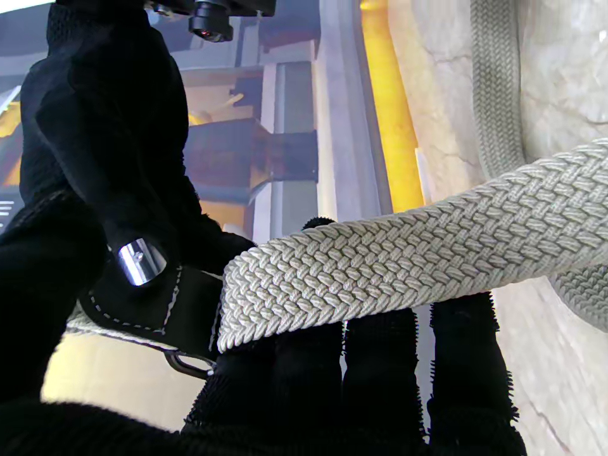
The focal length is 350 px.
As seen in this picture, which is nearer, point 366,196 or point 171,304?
point 171,304

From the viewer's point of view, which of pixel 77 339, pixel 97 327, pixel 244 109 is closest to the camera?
pixel 97 327

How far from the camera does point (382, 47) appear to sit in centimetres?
73.3

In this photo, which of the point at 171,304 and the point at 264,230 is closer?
the point at 171,304

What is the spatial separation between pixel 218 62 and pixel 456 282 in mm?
789

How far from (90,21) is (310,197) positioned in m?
0.428

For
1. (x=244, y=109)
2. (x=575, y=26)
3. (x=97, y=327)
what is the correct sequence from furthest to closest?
1. (x=244, y=109)
2. (x=575, y=26)
3. (x=97, y=327)

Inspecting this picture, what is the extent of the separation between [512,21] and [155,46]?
0.837ft

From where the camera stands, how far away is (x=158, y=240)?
4.69 inches

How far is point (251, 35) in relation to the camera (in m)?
0.794

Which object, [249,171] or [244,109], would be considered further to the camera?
[244,109]

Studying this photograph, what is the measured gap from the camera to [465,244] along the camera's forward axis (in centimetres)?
9.8

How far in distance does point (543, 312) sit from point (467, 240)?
22.6 centimetres

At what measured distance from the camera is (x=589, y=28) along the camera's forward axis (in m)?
0.197

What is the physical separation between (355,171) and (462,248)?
49.9 cm

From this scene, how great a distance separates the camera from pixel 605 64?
0.188 metres

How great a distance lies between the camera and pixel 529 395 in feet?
0.954

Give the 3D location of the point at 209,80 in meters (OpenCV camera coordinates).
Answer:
(-0.197, -0.305, 0.726)

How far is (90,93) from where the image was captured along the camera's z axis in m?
0.128

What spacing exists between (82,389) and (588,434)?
0.507 m

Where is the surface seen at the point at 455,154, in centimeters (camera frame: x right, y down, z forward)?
(18.6, -9.0, 43.1)

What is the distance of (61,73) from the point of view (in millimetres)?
129

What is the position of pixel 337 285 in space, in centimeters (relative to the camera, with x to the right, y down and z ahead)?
(0.9, 1.6, 9.7)
